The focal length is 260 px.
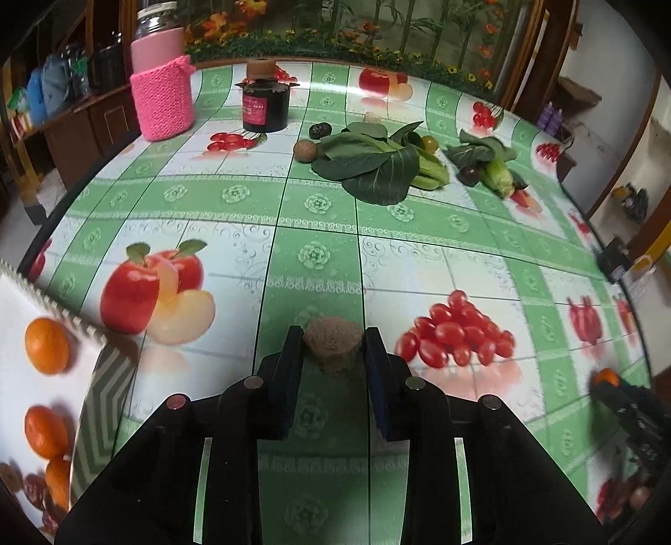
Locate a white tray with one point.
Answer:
[25, 310]

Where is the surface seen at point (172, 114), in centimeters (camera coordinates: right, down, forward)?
(-19.4, -19.4, 22.4)

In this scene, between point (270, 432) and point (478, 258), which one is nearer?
point (270, 432)

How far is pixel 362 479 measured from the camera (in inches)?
3.72

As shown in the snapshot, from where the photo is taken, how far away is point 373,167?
0.206 metres

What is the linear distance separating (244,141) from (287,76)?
19.2 cm

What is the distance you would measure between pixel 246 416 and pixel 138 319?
109 mm

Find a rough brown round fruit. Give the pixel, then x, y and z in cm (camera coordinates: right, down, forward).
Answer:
(332, 341), at (0.0, 3.0, 11.3)

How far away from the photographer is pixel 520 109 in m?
0.982

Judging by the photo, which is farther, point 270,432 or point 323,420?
point 323,420

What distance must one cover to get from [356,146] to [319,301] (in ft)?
0.499

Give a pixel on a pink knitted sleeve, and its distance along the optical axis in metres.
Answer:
(161, 87), 0.187 metres

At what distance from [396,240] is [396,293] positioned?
0.047m

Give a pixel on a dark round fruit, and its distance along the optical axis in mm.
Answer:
(469, 174), 255 mm

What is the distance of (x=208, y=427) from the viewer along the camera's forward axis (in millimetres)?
66

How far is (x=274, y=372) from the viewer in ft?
0.290

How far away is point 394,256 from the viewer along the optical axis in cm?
17.8

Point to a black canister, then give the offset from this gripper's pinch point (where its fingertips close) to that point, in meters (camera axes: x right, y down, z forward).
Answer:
(265, 105), offset (-0.075, -0.224, 0.108)

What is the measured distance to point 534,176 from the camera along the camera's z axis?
366 mm

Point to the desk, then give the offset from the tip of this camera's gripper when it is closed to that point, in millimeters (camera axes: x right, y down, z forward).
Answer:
[318, 260], offset (-9, -44, 36)

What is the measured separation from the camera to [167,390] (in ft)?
0.341

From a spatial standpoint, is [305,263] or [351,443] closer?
[351,443]

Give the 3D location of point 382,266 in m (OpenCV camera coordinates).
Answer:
(0.033, -0.005, 0.171)
